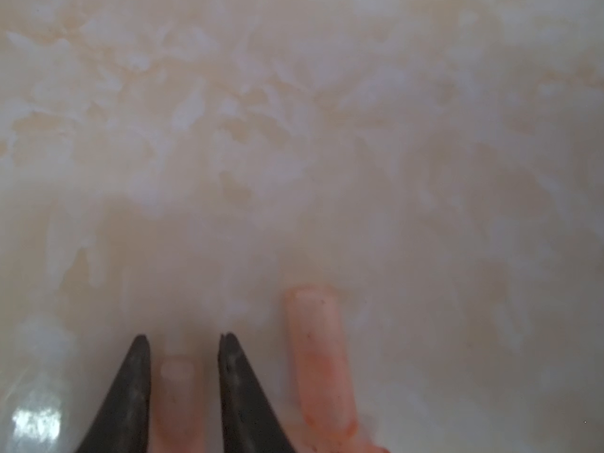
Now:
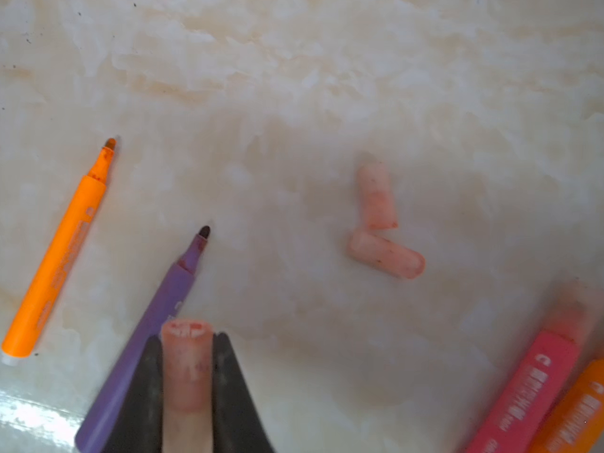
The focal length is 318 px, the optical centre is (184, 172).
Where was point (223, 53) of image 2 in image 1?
[3, 71]
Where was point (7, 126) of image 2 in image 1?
out of view
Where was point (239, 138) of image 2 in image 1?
[44, 259]
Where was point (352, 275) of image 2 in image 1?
out of view
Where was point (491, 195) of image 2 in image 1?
[518, 301]
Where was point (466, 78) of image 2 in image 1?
[478, 75]
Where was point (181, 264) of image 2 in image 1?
out of view
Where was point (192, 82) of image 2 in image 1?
out of view
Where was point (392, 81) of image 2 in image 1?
[346, 95]
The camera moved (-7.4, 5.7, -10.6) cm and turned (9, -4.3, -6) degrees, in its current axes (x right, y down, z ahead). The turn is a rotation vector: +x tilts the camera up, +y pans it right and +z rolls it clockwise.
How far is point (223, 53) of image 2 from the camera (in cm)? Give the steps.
In image 1: (3, 71)
Lens distortion: small, but non-square pixels can throw off triangulation
Depth by eye ~ 21.7 cm
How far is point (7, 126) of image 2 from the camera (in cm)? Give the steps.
In image 1: out of view, so can't triangulate
Depth by eye ~ 20.2 cm
